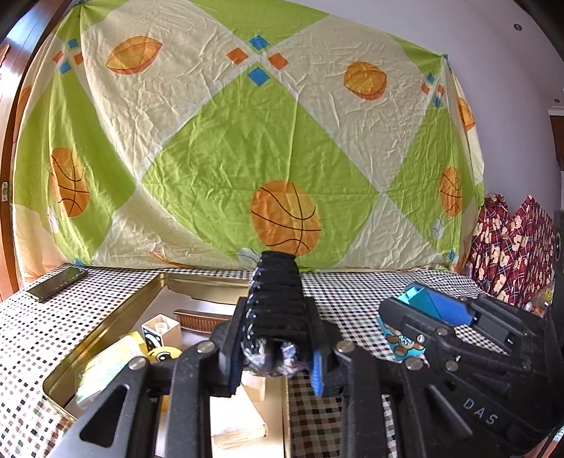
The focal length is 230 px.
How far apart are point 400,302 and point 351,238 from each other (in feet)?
1.333

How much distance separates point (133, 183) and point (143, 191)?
29 mm

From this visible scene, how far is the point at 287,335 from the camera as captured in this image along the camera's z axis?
0.075 meters

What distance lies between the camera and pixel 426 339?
97 millimetres

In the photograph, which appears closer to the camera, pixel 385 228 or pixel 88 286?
pixel 88 286

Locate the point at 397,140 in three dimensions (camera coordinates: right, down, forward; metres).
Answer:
(0.299, -0.233, 0.507)

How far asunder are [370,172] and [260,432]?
529 millimetres

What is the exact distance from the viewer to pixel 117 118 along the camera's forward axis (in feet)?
1.125

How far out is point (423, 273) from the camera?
56.3cm

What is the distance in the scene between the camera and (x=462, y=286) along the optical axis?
48.4cm

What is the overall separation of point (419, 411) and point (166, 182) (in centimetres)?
47.7

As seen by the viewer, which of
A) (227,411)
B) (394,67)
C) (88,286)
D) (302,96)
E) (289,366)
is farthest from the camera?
(394,67)

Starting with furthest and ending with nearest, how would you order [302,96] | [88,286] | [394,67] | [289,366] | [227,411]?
1. [394,67]
2. [302,96]
3. [88,286]
4. [227,411]
5. [289,366]

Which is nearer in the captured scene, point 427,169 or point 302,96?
point 302,96

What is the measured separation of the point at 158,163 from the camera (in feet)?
1.284

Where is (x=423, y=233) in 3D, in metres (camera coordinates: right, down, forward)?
(0.411, 0.005, 0.572)

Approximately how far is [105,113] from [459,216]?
3.333 ft

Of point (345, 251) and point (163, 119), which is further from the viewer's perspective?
point (345, 251)

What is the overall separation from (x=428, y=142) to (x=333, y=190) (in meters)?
0.362

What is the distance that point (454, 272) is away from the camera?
559mm

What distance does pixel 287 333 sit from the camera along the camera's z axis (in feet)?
0.252

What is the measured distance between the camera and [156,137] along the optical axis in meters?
0.377

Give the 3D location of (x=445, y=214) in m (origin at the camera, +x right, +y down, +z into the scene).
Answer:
(0.513, -0.055, 0.582)
